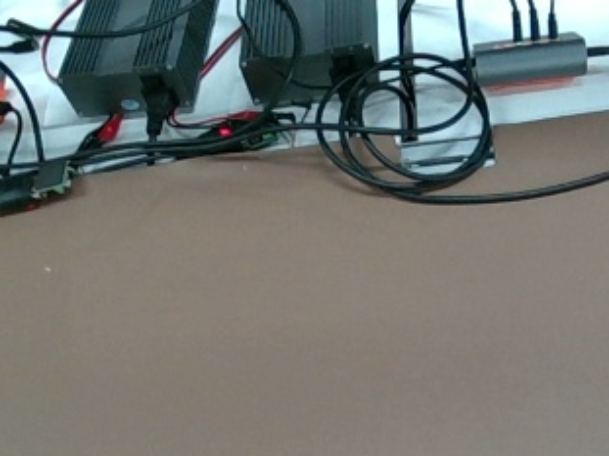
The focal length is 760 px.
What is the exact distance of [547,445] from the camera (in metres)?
0.474

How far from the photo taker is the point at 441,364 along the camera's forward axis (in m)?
0.525

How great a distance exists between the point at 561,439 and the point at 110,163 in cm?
46.3

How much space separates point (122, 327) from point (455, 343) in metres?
0.262

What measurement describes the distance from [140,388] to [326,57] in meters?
0.319

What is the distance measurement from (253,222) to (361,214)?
0.091 metres

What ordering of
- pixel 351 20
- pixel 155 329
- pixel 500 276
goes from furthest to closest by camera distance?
1. pixel 351 20
2. pixel 155 329
3. pixel 500 276

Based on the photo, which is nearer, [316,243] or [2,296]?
[316,243]

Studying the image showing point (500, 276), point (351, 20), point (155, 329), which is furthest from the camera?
point (351, 20)

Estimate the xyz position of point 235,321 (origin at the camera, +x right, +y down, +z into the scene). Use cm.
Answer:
(-5.2, 7.3, 58.5)

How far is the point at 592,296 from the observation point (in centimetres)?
52.8

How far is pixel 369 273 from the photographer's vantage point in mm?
583

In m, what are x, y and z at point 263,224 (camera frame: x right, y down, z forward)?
(-0.033, -0.002, 0.635)

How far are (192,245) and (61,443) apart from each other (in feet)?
0.608

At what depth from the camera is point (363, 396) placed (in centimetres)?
52.4

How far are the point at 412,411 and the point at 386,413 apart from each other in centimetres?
1.8

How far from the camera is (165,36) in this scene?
0.728 meters

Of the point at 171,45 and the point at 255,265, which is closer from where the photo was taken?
the point at 255,265

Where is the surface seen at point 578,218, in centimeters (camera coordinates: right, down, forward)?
(20.9, -0.7, 56.8)

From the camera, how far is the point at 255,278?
0.605 m

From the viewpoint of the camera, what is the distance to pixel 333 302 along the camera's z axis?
1.885 feet

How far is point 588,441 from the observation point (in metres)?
0.470

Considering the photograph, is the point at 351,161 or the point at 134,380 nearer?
the point at 134,380
